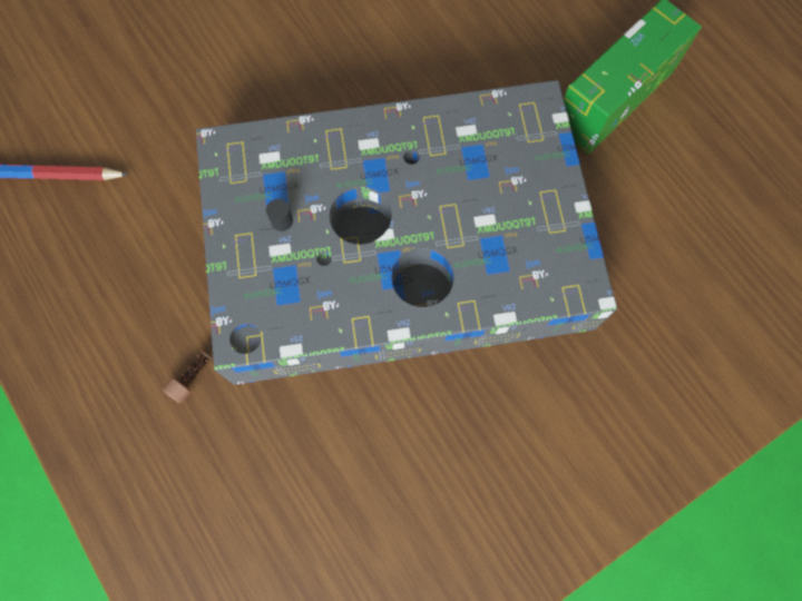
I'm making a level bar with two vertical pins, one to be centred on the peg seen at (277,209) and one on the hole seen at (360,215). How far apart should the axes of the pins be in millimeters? 40 millimetres
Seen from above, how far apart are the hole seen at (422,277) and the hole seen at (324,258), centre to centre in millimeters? 50 millimetres
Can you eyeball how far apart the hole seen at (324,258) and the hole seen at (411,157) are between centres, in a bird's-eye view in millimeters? 71 millimetres
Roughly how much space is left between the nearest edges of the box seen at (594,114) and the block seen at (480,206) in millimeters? 5 millimetres
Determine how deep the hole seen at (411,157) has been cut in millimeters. 11 millimetres
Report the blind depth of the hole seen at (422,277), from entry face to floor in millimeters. 23 millimetres
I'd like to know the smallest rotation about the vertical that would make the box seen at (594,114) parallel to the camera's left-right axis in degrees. 45°
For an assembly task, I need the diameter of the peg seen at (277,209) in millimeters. 11 millimetres
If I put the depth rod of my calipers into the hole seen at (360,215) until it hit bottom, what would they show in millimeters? 24 millimetres
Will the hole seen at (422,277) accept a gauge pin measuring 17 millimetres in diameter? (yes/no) Yes
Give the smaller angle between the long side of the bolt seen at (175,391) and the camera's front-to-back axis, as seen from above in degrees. 36°
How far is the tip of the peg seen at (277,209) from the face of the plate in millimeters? 14 millimetres
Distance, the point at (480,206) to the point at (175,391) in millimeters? 182 millimetres
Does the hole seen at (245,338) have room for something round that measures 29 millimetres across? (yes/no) No
